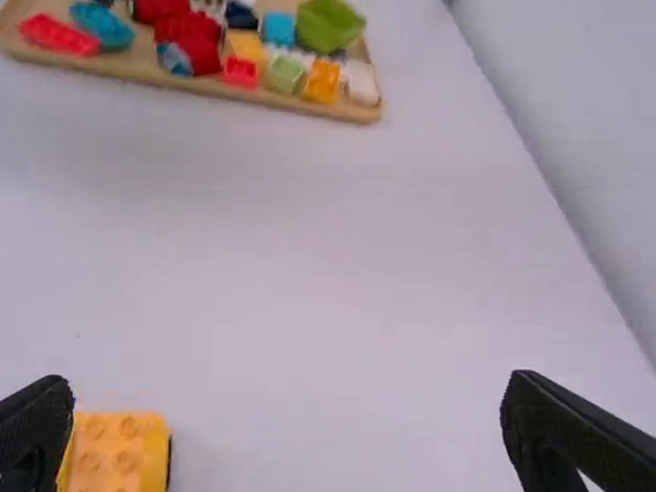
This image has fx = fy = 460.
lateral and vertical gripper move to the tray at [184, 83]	Left by 0.099 meters; up by 0.014 meters.
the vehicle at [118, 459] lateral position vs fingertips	Left by 0.080 meters.
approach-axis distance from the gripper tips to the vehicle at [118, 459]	0.072 meters.
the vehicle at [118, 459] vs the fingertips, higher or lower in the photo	Lower.
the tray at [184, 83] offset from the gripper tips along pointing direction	0.369 meters.
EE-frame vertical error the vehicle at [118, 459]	Down by 0.114 meters.
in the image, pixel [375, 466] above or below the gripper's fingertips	Below.
